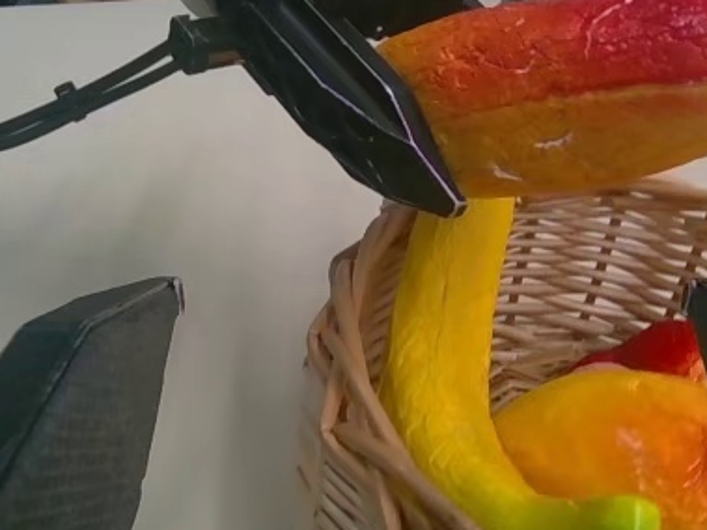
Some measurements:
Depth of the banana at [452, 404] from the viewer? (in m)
0.190 m or so.
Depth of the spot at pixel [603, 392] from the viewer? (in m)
0.189 m or so.
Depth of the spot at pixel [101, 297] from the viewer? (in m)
0.087 m or so.
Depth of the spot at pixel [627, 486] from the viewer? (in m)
0.175 m or so.
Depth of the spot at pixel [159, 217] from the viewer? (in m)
0.377 m or so.
